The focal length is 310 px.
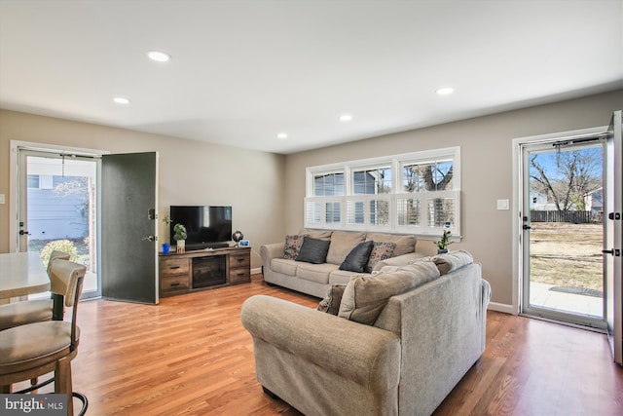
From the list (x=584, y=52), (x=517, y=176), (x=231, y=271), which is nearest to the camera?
(x=584, y=52)

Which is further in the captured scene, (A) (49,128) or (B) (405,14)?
(A) (49,128)

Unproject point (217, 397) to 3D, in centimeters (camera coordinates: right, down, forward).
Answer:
(-63, 127, 208)

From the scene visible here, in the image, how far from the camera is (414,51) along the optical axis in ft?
7.70

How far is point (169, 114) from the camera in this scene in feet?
12.6

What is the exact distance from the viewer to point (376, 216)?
16.5 ft

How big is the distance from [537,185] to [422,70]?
2.19 metres

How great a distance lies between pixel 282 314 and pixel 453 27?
6.95 ft

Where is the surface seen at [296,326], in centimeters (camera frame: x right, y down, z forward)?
(-8, 65, 170)

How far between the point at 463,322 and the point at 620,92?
2.88 metres

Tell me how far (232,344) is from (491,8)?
3.22 m

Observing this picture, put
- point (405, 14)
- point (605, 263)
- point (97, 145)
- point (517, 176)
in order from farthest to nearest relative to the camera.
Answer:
point (97, 145), point (517, 176), point (605, 263), point (405, 14)

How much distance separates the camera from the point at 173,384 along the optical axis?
2.23 metres

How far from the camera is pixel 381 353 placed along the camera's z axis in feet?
4.58

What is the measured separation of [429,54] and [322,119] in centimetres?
186

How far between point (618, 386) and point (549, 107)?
2.70 m

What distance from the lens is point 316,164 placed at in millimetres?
5961

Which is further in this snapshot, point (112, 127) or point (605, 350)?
point (112, 127)

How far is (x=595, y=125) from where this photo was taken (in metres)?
3.17

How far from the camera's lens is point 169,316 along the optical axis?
12.1 ft

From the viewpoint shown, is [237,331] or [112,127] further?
[112,127]

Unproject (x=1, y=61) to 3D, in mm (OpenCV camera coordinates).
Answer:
(-2466, -1161, 2479)

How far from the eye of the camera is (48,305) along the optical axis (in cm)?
210
